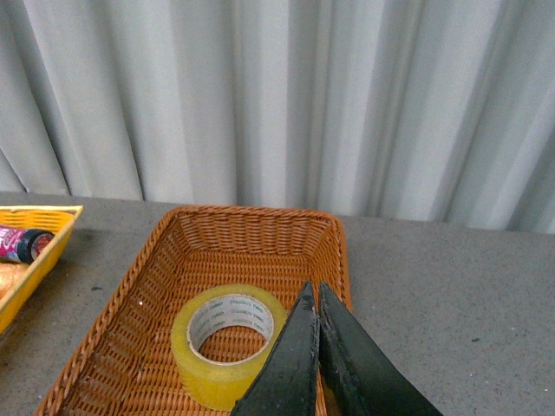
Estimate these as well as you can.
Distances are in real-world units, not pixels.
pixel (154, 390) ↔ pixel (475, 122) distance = 0.572 meters
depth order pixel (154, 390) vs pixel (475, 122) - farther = pixel (475, 122)
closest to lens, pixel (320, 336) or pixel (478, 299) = pixel (320, 336)
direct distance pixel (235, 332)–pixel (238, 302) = 0.046 meters
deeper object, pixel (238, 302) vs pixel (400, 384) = pixel (238, 302)
